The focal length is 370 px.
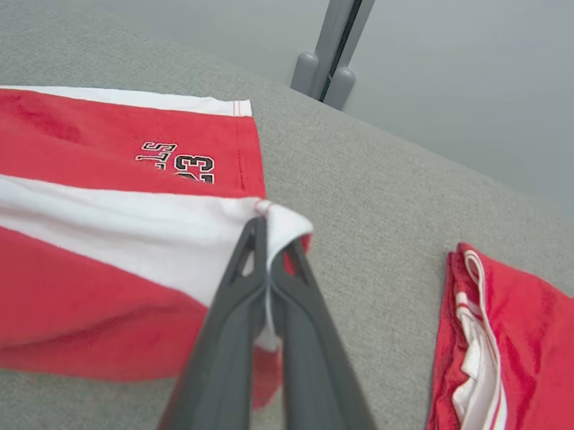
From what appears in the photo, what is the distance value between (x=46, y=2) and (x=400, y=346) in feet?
1.65

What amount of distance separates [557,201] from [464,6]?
38.4 centimetres

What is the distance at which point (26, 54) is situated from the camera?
33.0 cm

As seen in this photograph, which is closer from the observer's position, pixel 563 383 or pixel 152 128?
pixel 563 383

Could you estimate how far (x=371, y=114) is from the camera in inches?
26.76

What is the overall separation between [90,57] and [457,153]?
595 millimetres

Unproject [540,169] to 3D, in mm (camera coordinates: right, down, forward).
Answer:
(426, -77, 621)

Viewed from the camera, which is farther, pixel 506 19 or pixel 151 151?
pixel 506 19

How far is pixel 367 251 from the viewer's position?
290mm

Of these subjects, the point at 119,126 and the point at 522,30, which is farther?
the point at 522,30

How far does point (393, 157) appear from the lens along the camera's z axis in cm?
37.0

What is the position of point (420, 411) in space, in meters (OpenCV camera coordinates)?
(0.085, 0.125, 0.236)

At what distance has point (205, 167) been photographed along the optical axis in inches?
11.64

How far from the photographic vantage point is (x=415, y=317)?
0.883ft

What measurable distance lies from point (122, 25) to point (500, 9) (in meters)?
0.48

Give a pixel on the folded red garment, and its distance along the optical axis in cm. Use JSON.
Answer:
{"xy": [558, 384], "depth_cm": 23.8}

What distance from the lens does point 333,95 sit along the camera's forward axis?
668 mm

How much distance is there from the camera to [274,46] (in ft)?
2.13
